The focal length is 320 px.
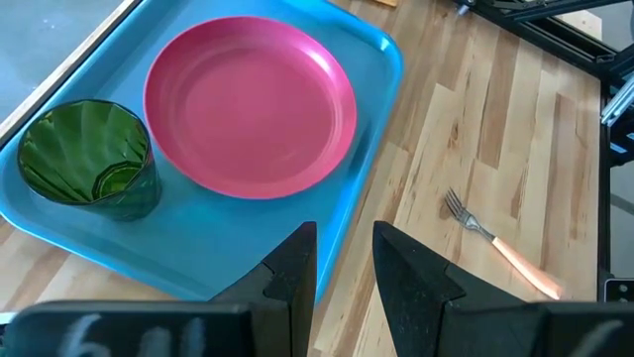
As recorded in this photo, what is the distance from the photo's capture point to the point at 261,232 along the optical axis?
14.57 inches

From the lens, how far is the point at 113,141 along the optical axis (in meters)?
0.306

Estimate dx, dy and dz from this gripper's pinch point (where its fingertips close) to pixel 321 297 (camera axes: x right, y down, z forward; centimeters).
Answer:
(-0.8, 10.5, 23.4)

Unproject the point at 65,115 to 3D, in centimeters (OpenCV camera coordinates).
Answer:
(-20.2, -5.2, 25.3)

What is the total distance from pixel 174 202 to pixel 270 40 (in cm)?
24.7

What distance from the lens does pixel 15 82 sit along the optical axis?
1168 millimetres

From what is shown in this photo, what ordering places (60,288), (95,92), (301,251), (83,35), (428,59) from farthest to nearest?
(83,35) → (428,59) → (95,92) → (60,288) → (301,251)

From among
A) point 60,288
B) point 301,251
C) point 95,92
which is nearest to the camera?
point 301,251

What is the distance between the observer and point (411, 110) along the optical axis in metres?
0.489

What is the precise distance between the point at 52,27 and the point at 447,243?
164.8 cm

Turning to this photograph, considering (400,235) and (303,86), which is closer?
(400,235)

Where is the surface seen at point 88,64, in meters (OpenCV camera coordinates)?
(-0.264, -0.133, 0.363)

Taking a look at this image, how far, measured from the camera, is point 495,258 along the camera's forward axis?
437 millimetres

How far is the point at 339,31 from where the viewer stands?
503 millimetres

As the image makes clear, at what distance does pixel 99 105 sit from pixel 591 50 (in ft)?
2.756

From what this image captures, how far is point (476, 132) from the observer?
506 mm

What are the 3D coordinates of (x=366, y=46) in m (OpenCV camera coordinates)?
(0.074, -0.213, 0.506)

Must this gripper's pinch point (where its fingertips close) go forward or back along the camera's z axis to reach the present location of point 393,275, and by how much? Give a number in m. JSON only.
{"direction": "back", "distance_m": 0.024}

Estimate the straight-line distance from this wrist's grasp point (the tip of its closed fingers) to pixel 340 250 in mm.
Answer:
287

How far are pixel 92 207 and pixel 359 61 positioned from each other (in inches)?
15.61

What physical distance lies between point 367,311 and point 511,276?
0.217 metres

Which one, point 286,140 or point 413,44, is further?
point 413,44

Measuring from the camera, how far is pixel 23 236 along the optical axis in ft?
1.032

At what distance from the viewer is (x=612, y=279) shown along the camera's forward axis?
448mm

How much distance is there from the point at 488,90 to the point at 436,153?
17.9 centimetres

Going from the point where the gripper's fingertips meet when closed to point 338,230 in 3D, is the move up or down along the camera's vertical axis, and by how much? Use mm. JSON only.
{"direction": "down", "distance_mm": 38}

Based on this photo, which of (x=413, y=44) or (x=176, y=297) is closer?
(x=176, y=297)
